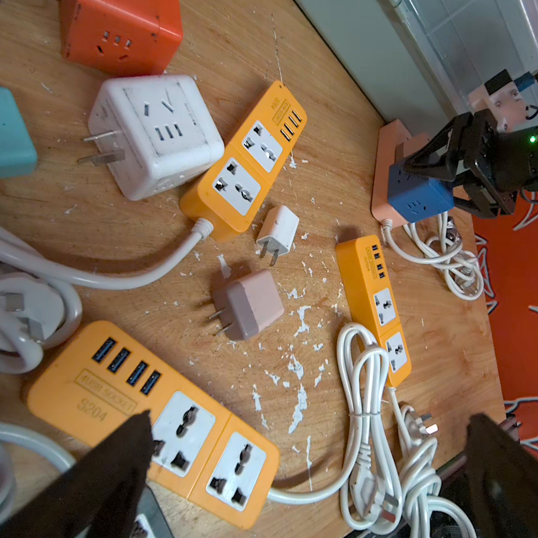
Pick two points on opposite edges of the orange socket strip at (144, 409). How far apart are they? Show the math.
Actual size ≈ 15.6 cm
Opposite edges: (55, 358), (271, 484)
Size in the image = √((271 - 55)² + (484 - 358)²) = 250 px
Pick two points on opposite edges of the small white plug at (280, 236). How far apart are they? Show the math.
Actual size ≈ 3.0 cm
Opposite edges: (261, 228), (292, 241)
Size in the image = √((292 - 261)² + (241 - 228)²) = 34 px
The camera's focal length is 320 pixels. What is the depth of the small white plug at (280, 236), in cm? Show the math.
Distance = focal length × actual size / size in the image = 320 × 3.0 / 34 = 28.2 cm
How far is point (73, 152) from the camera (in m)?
0.21
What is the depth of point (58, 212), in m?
0.19
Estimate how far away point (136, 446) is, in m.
0.09
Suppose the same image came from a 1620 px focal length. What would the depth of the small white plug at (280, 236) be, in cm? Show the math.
Distance = focal length × actual size / size in the image = 1620 × 3.0 / 34 = 142.9 cm
